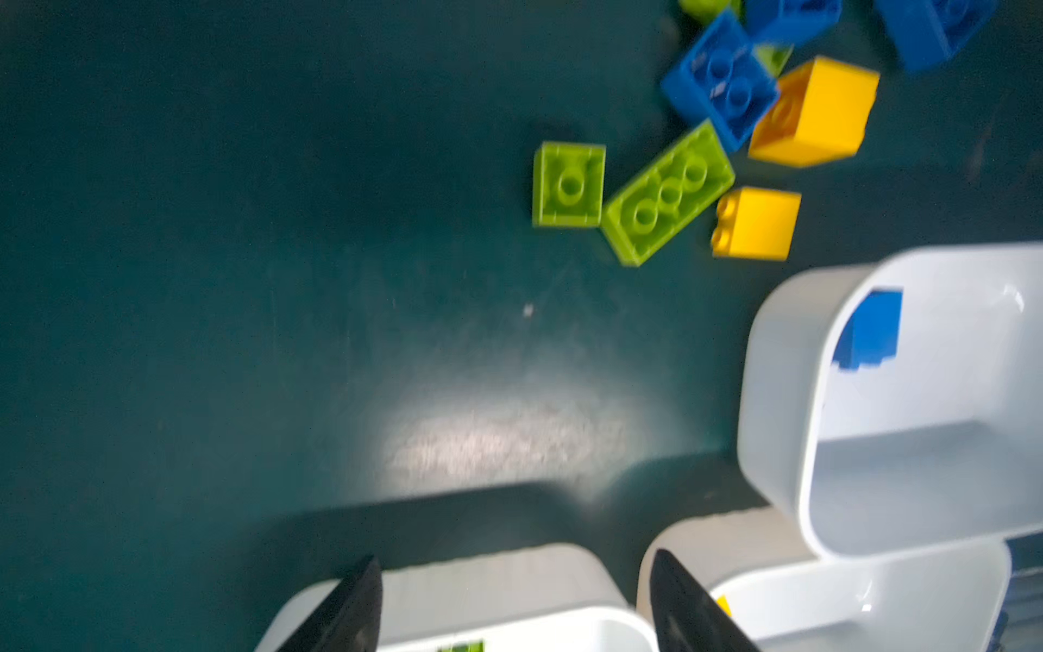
Input: To push the yellow brick at (812, 130) off the nearer of the photo's left and right edges, which side of it do I poke, right or left?
Output: Left
Input: If this photo were rotated a quarter turn counterclockwise, would the small green brick at (570, 166) end up below or above the yellow brick at (812, 130)?
Output: Below
Input: If the blue studded plastic brick at (718, 85) were dragged vertically to the bottom of the photo, would the bottom-right quarter contain it?
Output: Yes
